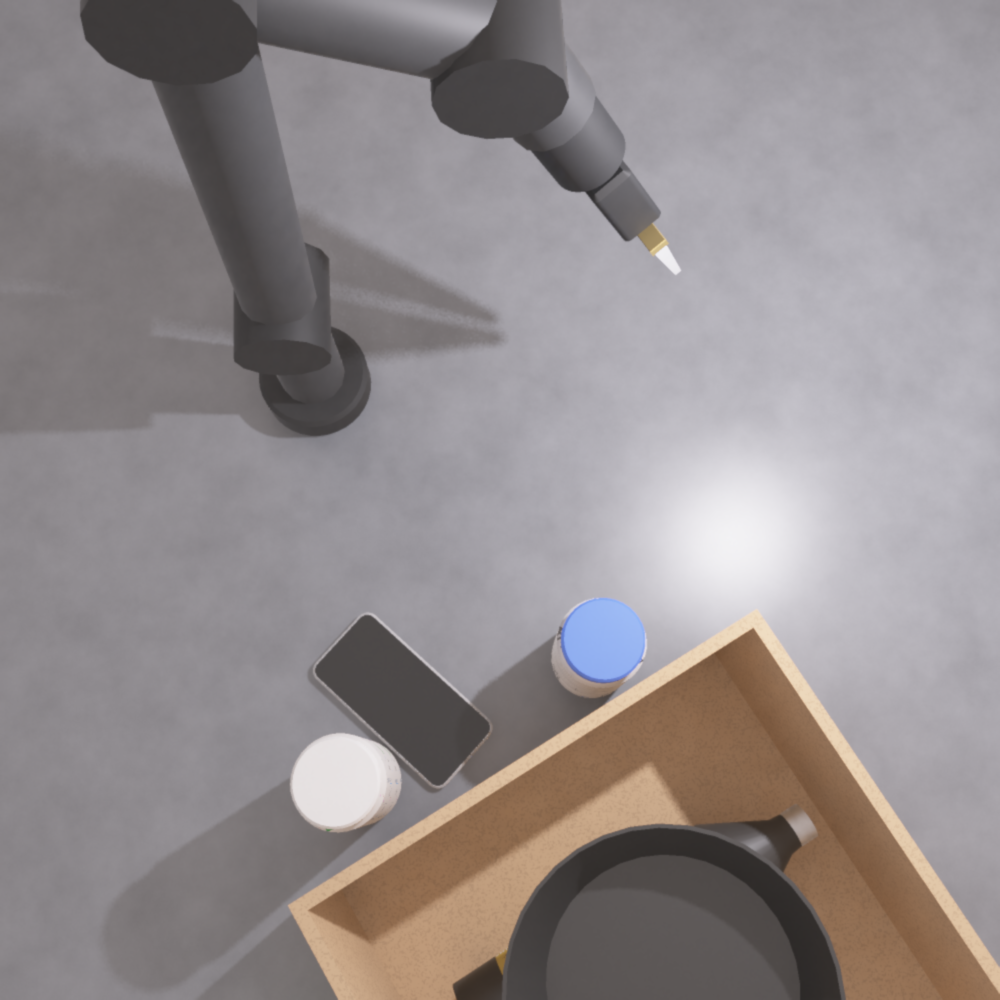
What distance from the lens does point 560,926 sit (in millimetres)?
859

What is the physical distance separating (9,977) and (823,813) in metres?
0.695

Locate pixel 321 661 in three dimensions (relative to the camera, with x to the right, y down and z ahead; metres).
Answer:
(-0.157, 0.142, 1.000)

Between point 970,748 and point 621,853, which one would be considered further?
point 970,748

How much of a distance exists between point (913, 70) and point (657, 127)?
269 millimetres

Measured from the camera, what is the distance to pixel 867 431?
3.468 ft

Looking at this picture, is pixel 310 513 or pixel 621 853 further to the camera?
pixel 310 513

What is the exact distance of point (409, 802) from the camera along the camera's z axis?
97.9 cm

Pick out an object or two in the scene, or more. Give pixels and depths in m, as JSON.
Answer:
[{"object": "jar", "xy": [598, 647], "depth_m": 0.873}]

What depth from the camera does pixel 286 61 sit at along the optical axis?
1155mm

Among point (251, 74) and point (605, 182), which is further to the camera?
point (605, 182)

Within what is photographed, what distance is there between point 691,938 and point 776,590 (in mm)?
321

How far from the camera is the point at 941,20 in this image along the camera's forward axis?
1.162 meters

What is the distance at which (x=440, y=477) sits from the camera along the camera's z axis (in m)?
1.049

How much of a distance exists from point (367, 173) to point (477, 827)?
63.2 centimetres

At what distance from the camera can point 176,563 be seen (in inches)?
40.57

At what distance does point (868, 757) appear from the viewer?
986mm

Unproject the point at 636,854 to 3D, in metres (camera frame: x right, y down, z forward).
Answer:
(0.103, 0.266, 0.854)
